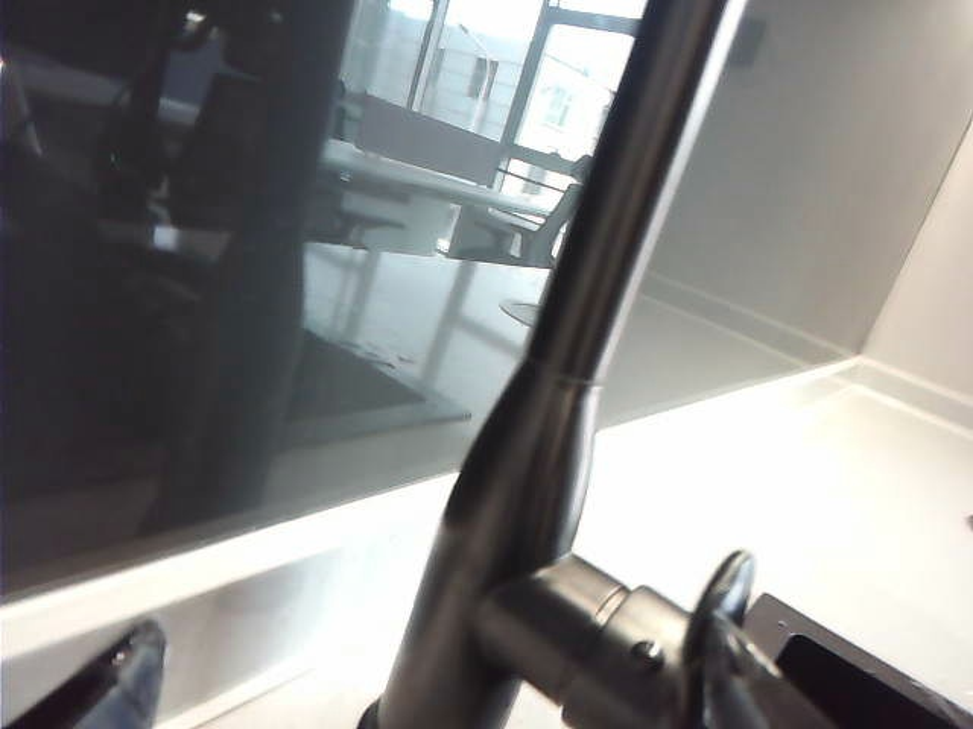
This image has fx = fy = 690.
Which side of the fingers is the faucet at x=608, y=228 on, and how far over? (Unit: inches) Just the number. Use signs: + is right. +1.4
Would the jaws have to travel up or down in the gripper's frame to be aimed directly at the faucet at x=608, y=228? up
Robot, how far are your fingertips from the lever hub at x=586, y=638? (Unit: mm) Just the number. 99
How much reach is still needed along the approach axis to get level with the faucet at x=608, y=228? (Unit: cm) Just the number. 10.9
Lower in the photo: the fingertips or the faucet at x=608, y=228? the fingertips
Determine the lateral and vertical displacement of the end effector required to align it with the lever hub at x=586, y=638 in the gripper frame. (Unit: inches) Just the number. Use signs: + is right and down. (+1.2, +2.8)
